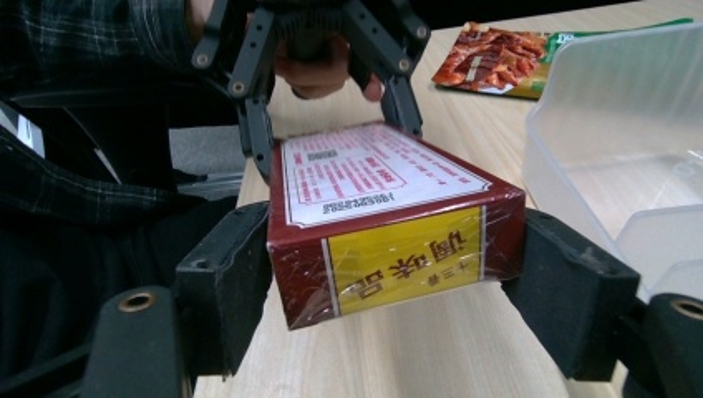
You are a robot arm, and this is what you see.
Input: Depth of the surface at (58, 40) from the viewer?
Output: 29.5cm
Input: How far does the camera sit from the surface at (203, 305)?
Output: 6.5cm
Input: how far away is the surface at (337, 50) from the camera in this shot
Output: 23.1cm
